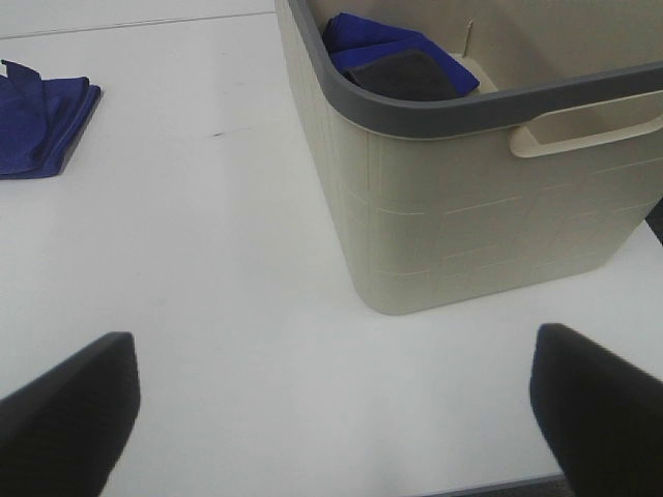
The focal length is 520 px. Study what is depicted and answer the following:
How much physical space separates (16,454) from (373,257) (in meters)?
0.28

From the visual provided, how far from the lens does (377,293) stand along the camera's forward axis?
0.38m

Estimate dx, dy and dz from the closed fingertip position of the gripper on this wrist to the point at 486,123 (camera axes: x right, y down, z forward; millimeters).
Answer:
(72, -81, 124)

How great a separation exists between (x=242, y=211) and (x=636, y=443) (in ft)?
1.36

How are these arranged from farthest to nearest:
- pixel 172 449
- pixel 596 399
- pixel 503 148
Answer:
1. pixel 172 449
2. pixel 503 148
3. pixel 596 399

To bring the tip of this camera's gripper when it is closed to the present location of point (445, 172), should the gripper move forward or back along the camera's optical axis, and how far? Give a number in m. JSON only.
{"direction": "forward", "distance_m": 0.150}

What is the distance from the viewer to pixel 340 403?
0.36m

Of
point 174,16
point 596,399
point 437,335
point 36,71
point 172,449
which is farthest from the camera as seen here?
point 174,16

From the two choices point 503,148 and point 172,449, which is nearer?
point 503,148

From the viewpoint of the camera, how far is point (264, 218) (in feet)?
1.54

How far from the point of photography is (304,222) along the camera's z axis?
0.47 m

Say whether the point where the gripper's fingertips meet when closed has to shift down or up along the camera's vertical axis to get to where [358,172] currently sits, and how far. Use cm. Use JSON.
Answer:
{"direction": "up", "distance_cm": 6.4}

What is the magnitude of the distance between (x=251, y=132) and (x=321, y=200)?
123 mm

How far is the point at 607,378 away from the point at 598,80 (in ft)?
0.63

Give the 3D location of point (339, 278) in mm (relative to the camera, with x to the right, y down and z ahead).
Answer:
(6, 39, 427)

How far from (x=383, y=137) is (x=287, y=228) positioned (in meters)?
0.23

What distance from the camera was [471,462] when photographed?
0.34m

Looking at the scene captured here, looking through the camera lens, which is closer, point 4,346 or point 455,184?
point 455,184

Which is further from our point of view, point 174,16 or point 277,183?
point 174,16

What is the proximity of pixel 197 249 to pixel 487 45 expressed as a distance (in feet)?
1.26

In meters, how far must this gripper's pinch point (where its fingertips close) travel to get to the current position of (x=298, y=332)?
0.28

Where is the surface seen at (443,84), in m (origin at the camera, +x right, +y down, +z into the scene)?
(0.110, -0.143, 0.509)

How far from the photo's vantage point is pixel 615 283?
41.9 centimetres

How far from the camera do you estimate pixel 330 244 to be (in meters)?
0.45

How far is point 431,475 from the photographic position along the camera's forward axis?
332mm

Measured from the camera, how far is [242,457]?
341mm

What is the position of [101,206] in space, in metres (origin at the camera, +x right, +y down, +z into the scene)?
(-0.213, -0.022, 0.482)
